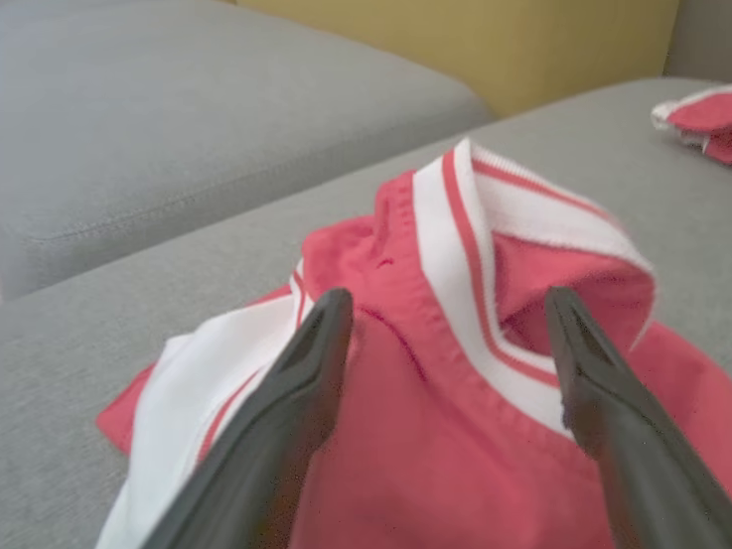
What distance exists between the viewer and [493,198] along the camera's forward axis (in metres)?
0.13

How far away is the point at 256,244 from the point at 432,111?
360 millimetres

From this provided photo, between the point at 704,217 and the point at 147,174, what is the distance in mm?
458

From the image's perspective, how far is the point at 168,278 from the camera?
0.29 m

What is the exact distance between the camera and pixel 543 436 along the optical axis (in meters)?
0.09

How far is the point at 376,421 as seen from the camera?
0.09 meters

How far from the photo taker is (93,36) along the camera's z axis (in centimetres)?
90.5

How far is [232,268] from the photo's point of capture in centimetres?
28.3

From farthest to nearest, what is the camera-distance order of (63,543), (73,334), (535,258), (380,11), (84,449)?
(380,11)
(73,334)
(84,449)
(63,543)
(535,258)

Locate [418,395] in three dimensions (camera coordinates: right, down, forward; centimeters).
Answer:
(1.1, 2.5, 9.9)

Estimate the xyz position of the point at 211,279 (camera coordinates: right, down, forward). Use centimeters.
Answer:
(-8.2, 0.2, 27.8)

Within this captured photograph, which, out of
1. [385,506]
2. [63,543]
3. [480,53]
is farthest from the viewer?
[480,53]

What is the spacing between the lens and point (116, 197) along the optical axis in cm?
46.2

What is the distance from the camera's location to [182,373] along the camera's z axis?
14.7 centimetres

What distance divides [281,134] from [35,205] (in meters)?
0.23

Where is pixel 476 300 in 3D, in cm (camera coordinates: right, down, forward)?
(2.5, 0.6, 10.6)

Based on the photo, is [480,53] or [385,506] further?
[480,53]

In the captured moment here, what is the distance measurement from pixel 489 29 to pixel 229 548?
693 millimetres

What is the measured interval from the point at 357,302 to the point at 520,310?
4.1 centimetres

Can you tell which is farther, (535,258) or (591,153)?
(591,153)

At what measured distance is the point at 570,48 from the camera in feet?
1.89

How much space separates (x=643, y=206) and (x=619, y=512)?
258 mm
